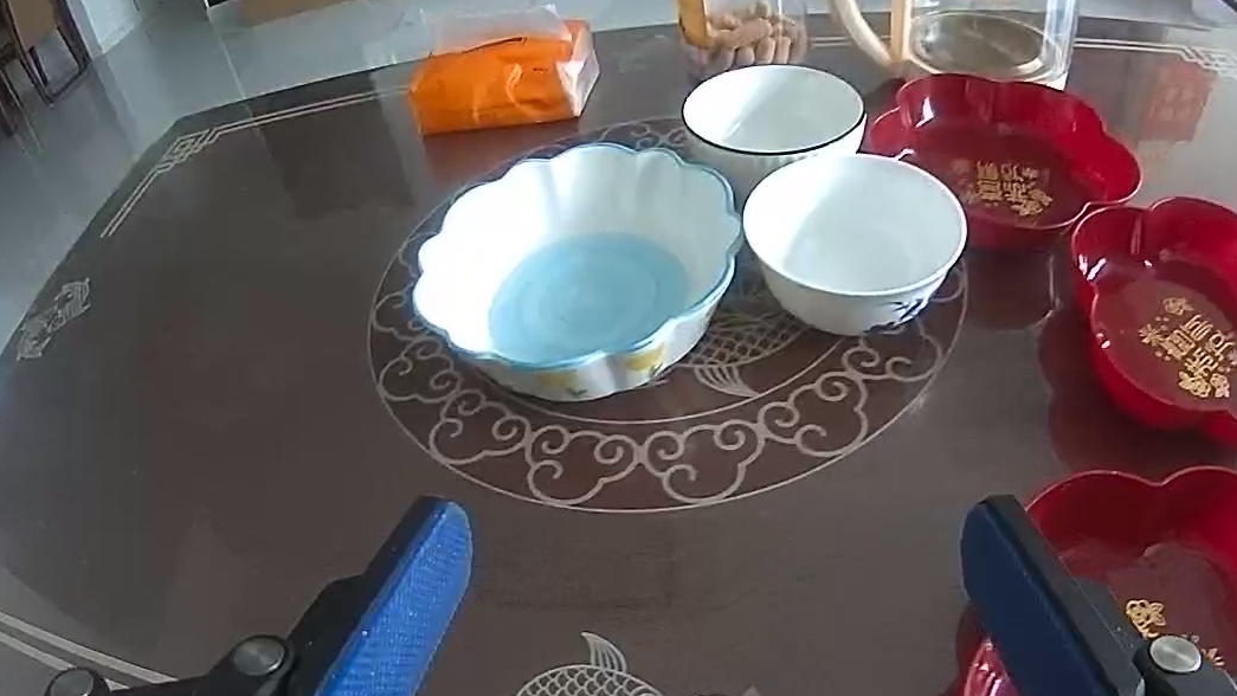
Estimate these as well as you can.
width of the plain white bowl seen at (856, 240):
108 mm
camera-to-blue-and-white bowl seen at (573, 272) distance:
417 mm
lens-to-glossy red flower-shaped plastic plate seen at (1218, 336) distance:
340 mm
